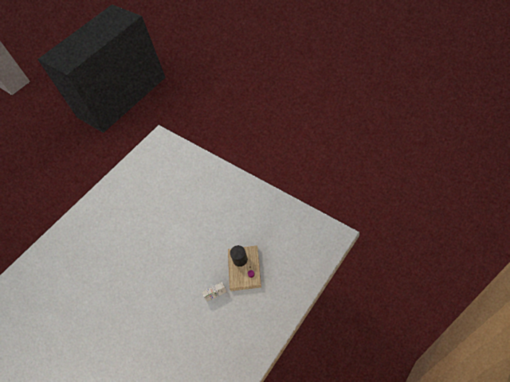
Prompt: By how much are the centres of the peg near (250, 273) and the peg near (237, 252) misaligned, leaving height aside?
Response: Roughly 52 mm

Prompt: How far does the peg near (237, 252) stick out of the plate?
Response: Roughly 45 mm

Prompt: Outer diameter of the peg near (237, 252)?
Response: Roughly 40 mm

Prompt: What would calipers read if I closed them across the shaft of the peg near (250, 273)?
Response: Roughly 17 mm

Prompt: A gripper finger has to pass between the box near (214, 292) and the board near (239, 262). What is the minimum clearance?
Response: Roughly 9 mm

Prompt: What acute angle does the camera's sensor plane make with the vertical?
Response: Roughly 56 deg

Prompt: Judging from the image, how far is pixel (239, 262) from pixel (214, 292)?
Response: Roughly 96 mm

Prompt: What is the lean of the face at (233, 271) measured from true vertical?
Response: Roughly 90 deg

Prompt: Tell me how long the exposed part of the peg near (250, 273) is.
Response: Roughly 10 mm

